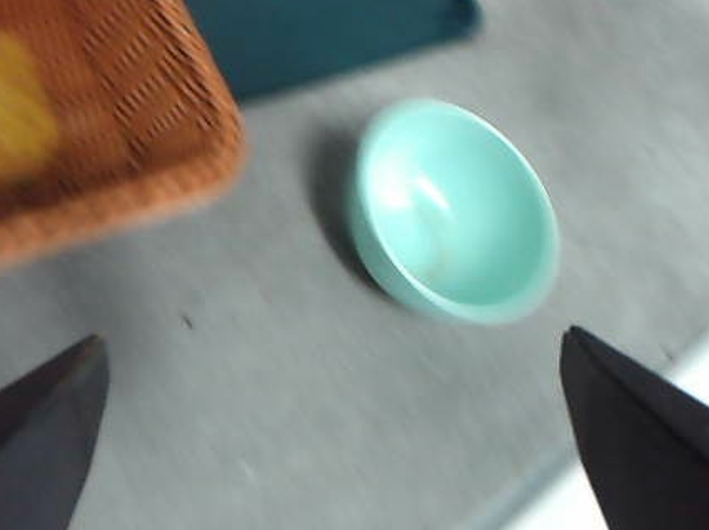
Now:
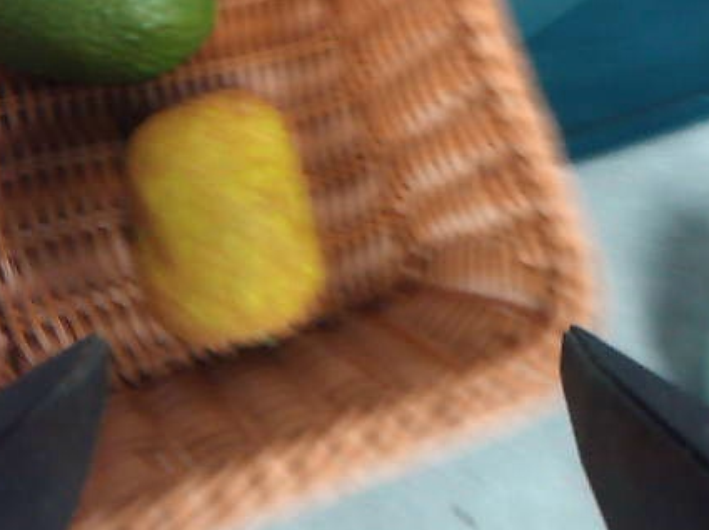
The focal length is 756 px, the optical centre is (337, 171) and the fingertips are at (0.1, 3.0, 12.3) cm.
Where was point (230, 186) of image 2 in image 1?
out of view
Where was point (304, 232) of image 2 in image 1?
[46, 107]
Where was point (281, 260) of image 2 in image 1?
[31, 122]
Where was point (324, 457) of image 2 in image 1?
[58, 218]
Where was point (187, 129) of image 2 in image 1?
out of view
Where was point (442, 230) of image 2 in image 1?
[153, 125]
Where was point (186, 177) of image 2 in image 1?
out of view
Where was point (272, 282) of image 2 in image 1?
[25, 135]
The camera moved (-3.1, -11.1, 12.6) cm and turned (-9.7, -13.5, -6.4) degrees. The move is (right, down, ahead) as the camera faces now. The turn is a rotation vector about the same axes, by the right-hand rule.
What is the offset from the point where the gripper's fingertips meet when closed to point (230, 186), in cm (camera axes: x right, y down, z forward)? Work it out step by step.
Match in image 1: out of view, so can't triangulate
Estimated depth ≈ 20.0 cm
Right of the camera = (x - centre x) × depth / focal length = (230 - 337) × 20.0 / 756 = -2.8 cm
Down from the camera = (y - centre y) × depth / focal length = (186 - 171) × 20.0 / 756 = 0.4 cm
Offset = (right, down, depth) - fingertips = (-2.8, 0.4, 20.0) - (0.1, 3.0, 12.3) = (-2.9, -2.6, 7.7) cm
If I closed now, would that point be between the fingertips? no
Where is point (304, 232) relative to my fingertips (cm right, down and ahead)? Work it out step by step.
Match in image 1: (46, 107)
Lens distortion: small
Corrected for the turn = (46, 107) rotated by (9.7, 13.5, 6.4) degrees = (247, -39)
Disparity in y = -39 - 232 = -271 px
Pixels from centre = -39 - 171 = -210 px
Depth = (focal length × move down - pixels from centre × move ahead) / disparity = (756 × (-11.1) - (-210) × 12.6) / (-271) = (-8391.6 - (-2646)) / (-271) = -5745.6 / (-271) = 21.2 cm
Right of the camera = (x - centre x) × depth / focal length = (304 - 337) × 21.2 / 756 = -0.9 cm
Down from the camera = (y - centre y) × depth / focal length = (232 - 171) × 21.2 / 756 = 1.7 cm
Offset = (right, down, depth) - fingertips = (-0.9, 1.7, 21.2) - (0.1, 3.0, 12.3) = (-1.0, -1.3, 8.9) cm
If I closed now, would that point be between the fingertips? no
